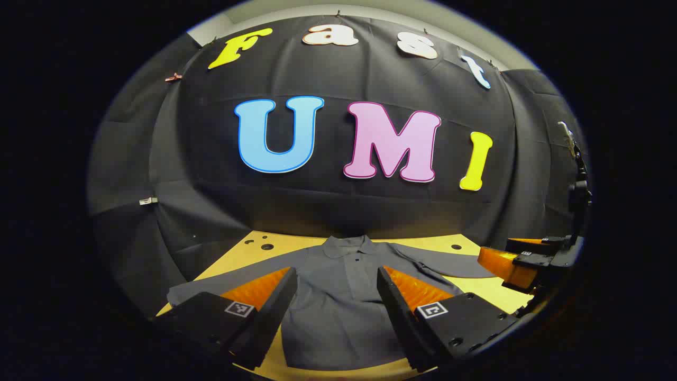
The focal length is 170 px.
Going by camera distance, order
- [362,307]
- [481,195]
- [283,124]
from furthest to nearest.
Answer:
[481,195] → [283,124] → [362,307]

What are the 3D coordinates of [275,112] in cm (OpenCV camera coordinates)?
(-22.0, -32.6, 50.1)

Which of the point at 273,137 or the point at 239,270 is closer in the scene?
the point at 239,270

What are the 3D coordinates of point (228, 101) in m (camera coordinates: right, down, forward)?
(-0.436, -0.420, 0.469)

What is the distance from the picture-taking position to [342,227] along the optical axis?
0.70 meters

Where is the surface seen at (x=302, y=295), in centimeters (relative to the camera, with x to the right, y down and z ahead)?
(-9.6, 31.1, 37.9)

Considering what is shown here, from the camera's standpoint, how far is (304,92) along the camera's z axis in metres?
0.48

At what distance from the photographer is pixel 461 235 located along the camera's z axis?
69.3 cm

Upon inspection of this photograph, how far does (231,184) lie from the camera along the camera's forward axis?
0.61 meters

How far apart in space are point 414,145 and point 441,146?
115mm

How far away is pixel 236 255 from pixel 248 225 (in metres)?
0.23

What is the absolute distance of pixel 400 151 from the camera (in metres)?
0.55

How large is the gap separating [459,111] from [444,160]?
244mm

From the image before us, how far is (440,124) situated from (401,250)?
57.2 cm

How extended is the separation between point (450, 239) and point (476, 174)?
0.37 meters

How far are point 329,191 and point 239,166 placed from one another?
1.236 feet

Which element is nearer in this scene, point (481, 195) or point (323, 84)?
point (323, 84)

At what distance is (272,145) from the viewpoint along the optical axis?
545 mm

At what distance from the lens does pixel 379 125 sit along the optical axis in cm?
51.8

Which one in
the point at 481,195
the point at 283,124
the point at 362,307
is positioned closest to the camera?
the point at 362,307

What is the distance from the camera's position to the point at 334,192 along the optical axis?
0.62 meters

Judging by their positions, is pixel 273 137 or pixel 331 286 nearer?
pixel 331 286

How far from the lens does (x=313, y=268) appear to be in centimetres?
51.2
